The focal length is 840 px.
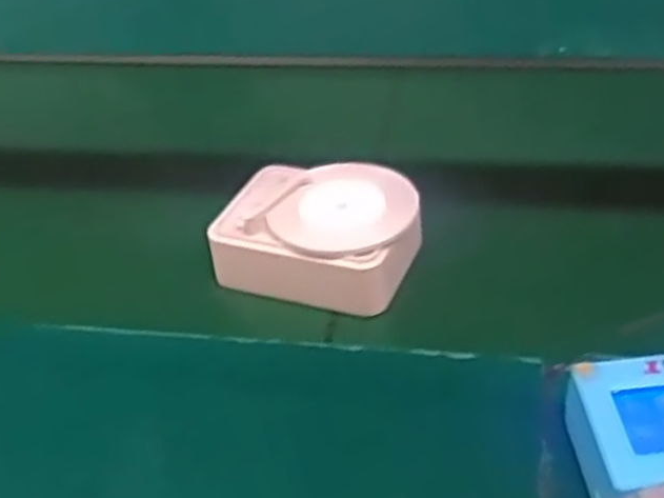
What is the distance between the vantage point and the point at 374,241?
54.1cm

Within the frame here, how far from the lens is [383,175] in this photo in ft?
1.95

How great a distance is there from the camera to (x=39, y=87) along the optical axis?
1401 millimetres

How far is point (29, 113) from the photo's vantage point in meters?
1.41

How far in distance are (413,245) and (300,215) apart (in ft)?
0.26

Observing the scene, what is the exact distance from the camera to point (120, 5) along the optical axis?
1.47 metres

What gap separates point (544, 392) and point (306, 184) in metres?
0.22

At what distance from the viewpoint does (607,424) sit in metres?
0.39

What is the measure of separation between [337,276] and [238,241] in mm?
71

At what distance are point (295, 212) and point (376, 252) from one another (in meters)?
0.07

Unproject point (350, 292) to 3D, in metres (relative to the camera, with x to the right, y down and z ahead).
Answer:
(0.013, 0.028, 0.543)

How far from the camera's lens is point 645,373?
0.42 meters

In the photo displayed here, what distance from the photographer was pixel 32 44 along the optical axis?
5.078 ft

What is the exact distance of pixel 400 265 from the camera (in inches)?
22.02

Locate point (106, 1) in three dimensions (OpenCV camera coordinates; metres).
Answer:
(-0.388, -0.428, 1.477)

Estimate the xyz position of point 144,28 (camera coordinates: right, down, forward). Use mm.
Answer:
(-321, -378, 1466)

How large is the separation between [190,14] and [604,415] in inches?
46.18
